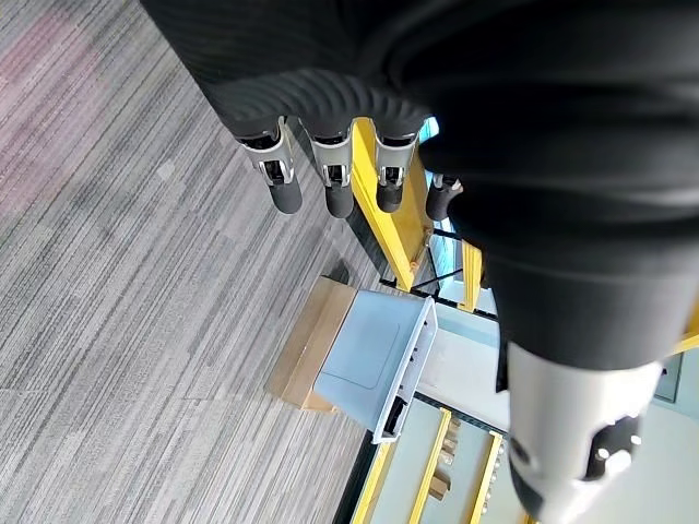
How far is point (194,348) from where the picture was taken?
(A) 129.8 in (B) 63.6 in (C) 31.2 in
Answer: C
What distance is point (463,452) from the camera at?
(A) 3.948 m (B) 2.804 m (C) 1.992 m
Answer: C
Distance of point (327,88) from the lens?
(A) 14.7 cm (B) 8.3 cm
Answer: B
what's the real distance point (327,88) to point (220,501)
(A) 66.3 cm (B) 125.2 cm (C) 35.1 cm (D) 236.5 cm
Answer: B
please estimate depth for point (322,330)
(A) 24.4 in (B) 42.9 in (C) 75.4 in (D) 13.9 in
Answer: B
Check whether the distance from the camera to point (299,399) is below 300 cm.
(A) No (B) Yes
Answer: B
